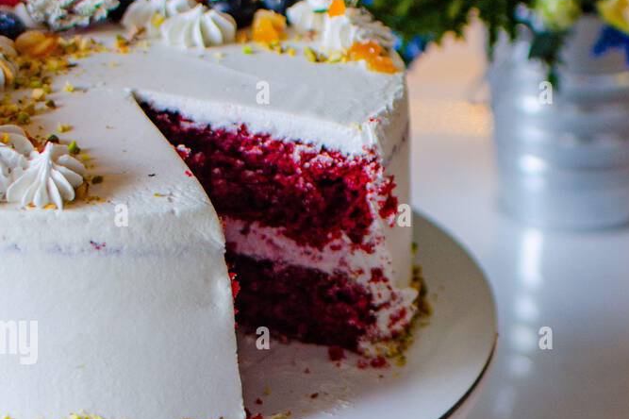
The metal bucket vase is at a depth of 107.4 cm.
